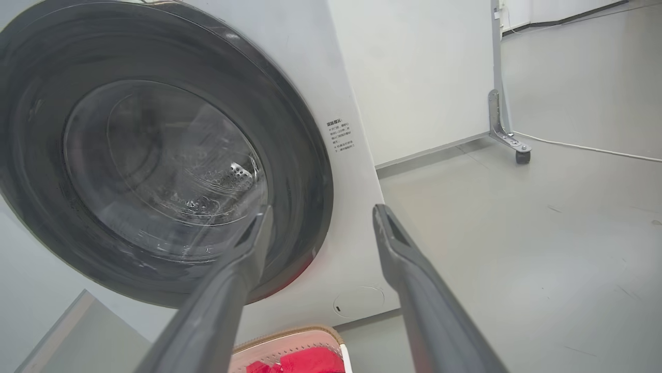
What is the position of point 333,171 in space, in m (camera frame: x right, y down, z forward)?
(0.004, -0.054, 0.403)

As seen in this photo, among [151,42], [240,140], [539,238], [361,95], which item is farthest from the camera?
[361,95]

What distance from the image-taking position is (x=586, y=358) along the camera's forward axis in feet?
1.350

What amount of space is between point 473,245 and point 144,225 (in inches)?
30.46

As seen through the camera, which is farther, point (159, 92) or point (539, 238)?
point (539, 238)

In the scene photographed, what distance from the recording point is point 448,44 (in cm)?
82.9

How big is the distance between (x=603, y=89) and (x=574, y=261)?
1.129 m

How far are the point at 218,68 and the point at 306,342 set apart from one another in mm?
491

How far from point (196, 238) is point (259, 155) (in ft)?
0.717

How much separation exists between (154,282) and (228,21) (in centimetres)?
44.3

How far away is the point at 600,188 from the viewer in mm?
683

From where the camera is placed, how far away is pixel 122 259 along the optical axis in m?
0.439

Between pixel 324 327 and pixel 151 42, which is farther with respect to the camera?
pixel 324 327

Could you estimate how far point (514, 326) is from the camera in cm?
49.9

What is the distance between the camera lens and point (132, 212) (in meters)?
0.436

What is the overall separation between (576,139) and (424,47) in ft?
2.172

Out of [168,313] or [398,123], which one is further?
[398,123]

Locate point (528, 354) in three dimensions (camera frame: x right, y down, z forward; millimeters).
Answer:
(369, 277, 452)

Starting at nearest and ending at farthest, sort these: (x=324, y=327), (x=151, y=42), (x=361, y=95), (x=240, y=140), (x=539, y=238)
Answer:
(x=151, y=42) < (x=240, y=140) < (x=324, y=327) < (x=539, y=238) < (x=361, y=95)

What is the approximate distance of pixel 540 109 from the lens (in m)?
1.166

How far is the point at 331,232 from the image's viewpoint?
459 millimetres

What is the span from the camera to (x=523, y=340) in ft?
1.552

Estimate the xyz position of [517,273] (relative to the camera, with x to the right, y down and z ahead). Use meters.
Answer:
(0.442, 0.161, 0.584)
